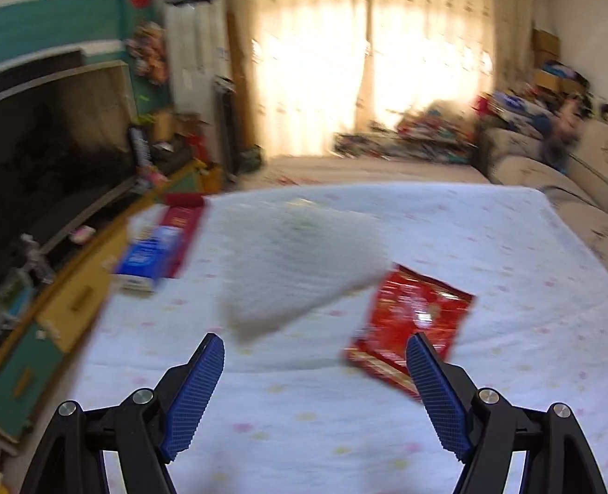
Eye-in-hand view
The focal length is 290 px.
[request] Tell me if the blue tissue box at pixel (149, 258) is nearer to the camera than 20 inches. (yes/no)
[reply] yes
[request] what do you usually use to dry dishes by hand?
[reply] a dish towel
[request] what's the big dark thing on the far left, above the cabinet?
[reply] a TV
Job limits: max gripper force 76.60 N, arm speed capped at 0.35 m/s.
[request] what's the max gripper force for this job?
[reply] The max gripper force is 76.60 N.
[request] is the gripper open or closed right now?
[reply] open
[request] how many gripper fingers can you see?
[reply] two
